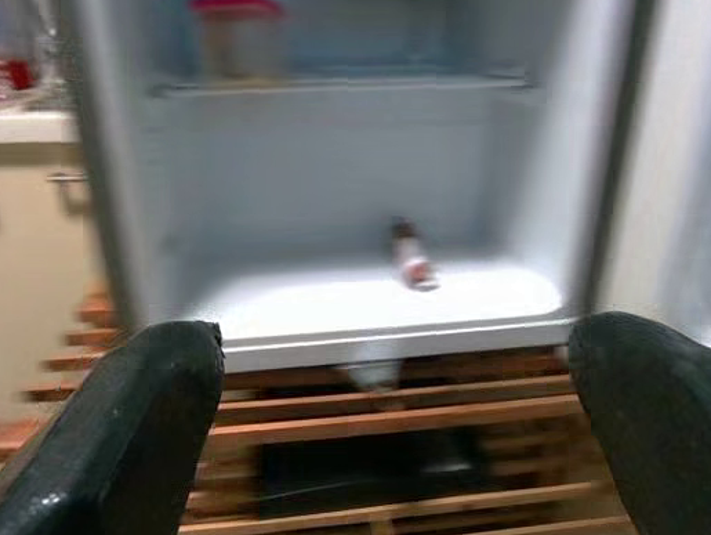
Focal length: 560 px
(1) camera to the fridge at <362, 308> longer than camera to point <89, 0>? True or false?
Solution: True.
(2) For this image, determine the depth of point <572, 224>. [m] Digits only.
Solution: 0.475
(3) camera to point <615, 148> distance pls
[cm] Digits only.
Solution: 42.9
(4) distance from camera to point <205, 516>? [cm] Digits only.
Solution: 59.2
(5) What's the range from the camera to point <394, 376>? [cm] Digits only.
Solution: 48.2
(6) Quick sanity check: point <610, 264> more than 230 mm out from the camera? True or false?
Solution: True.
